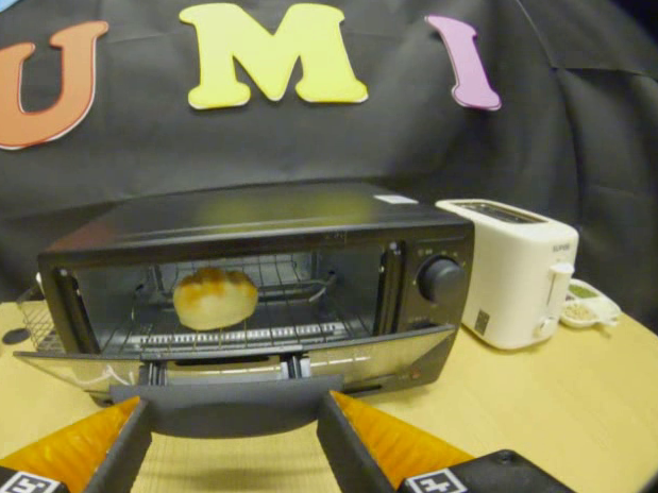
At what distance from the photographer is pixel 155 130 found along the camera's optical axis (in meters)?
0.519

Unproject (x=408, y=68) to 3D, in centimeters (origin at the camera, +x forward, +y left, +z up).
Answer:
(65.0, -20.2, 43.8)

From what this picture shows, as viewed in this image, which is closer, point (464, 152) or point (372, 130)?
point (372, 130)

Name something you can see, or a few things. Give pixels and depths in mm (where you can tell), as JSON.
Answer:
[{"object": "pale wooden table", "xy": [556, 412]}, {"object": "round golden-brown bun", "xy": [215, 298]}, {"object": "white slot toaster", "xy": [515, 272], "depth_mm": 346}, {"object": "black toaster oven", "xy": [252, 279]}]

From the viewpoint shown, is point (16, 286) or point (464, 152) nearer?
point (16, 286)

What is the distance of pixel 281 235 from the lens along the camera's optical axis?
21.7cm

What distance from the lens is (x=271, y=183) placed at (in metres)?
0.592

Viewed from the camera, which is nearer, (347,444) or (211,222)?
(347,444)

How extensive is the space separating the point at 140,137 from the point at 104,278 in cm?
38.0

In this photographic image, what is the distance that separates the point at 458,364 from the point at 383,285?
0.200 meters

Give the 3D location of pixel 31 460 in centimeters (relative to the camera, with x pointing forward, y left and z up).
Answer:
(5.5, 8.4, -7.4)

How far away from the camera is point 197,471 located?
20.1cm

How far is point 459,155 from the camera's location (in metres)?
0.717

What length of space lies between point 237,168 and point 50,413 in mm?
507

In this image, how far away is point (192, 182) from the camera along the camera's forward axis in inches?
21.62

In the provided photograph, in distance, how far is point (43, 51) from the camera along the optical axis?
0.409 meters

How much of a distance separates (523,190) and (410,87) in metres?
0.418

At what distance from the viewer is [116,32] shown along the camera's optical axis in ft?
1.520
